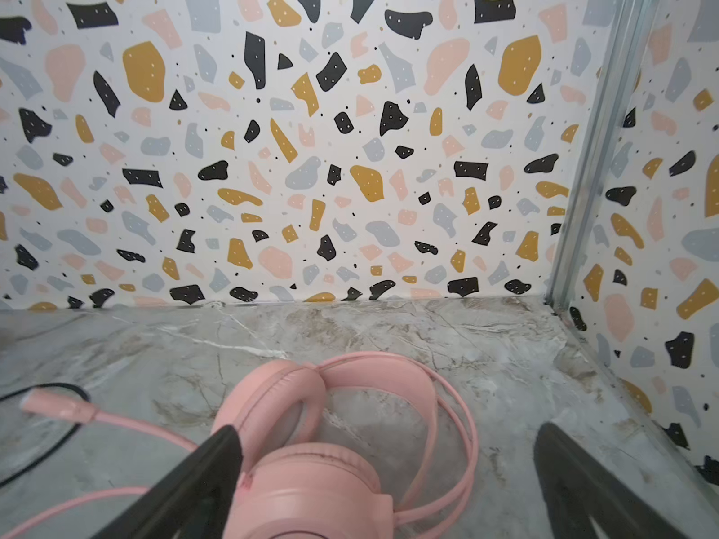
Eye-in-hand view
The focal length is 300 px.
Tell me whether the jaws would still fall short of the pink headset once pushed 7 cm along their axis.
1: No 2: Yes
Answer: 1
For the tool to point directly at the pink headset, does it move up or down in the camera picture?
1: up 2: down
Answer: 2
Is the pink headset located at the right of the gripper, in this picture?
1: No 2: Yes
Answer: 1
